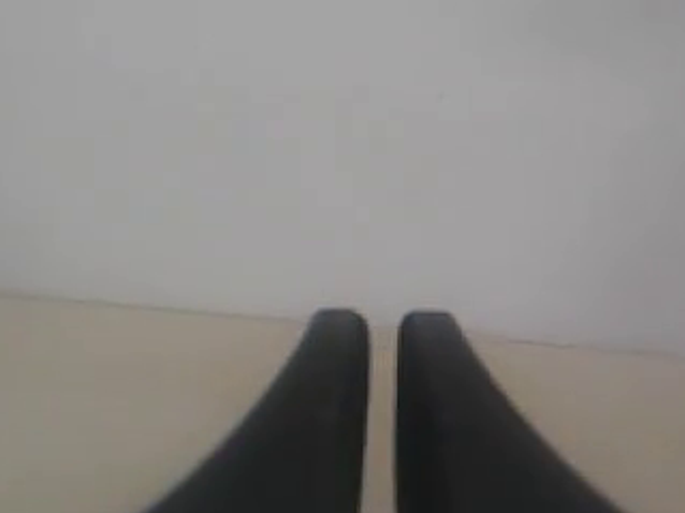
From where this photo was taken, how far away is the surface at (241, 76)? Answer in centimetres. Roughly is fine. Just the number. 66
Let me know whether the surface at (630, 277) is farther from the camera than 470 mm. Yes.
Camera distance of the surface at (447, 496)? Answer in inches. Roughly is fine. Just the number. 3
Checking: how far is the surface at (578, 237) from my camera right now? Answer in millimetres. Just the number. 700
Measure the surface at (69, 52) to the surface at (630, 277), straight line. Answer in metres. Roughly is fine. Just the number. 0.39
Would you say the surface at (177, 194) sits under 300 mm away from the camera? No.
